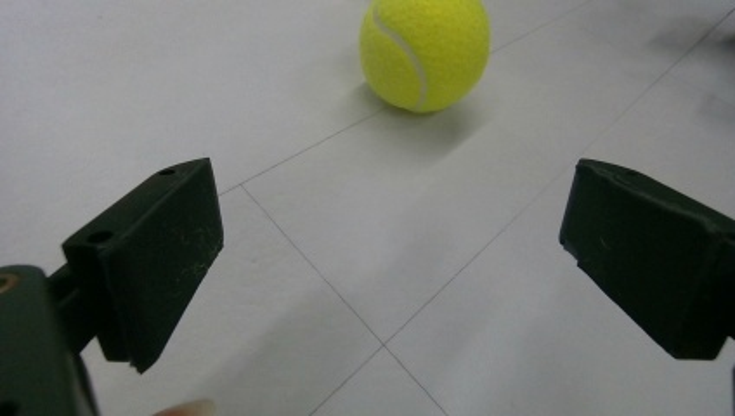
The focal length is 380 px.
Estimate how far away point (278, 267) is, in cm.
14.7
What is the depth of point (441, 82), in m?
0.175
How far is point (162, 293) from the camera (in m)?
0.070
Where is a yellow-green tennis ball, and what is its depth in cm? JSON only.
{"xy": [425, 37], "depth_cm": 16.5}
